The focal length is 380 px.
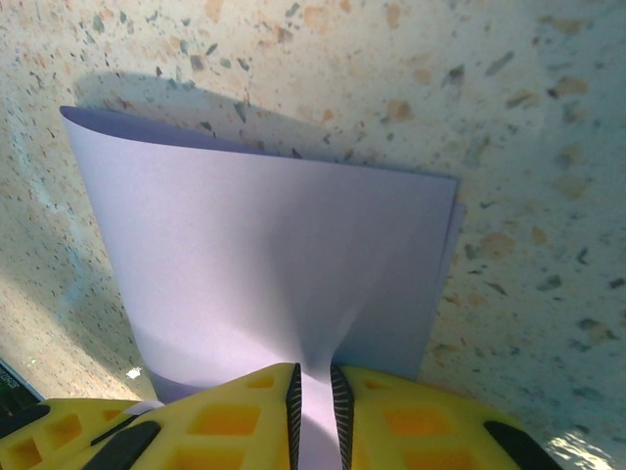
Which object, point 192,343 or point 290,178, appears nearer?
point 290,178

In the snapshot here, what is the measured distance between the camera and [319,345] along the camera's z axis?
0.088 m

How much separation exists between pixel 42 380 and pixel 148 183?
30.4cm

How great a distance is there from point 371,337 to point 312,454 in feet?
0.191

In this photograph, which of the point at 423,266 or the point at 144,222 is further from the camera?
the point at 144,222

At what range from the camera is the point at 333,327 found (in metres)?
0.083

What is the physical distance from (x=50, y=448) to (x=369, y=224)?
142 millimetres

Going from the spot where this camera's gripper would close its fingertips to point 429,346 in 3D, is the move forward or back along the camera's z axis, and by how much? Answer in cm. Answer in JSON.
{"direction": "back", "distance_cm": 2.0}

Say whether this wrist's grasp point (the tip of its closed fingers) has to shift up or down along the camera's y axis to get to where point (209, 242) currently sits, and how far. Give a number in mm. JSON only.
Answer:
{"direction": "up", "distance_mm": 34}

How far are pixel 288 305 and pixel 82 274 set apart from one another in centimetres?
10.9

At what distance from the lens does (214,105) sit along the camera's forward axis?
0.074 metres

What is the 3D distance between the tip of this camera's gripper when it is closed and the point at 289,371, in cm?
1.4

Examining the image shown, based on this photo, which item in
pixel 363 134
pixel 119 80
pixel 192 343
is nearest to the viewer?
pixel 363 134

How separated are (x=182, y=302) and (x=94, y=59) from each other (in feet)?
0.212

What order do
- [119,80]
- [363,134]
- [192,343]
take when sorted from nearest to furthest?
[363,134] → [119,80] → [192,343]

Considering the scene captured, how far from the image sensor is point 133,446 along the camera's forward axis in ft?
0.184

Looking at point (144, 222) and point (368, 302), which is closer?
point (368, 302)

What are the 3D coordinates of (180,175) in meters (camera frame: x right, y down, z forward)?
(-0.030, -0.014, 0.084)

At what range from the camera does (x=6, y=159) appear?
0.460 feet

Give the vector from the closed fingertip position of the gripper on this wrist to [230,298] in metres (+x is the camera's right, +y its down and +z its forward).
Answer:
(-0.023, -0.020, 0.003)

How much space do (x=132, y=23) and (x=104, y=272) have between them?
9.3 cm

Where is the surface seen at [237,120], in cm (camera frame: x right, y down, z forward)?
(-1.5, -2.2, 7.3)

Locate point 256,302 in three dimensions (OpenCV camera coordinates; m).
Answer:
(-0.014, 0.015, 0.091)

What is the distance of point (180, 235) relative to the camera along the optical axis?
0.308ft

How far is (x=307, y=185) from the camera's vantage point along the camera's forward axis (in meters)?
0.069

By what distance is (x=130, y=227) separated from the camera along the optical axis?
0.103 metres

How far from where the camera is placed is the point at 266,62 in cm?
6.4
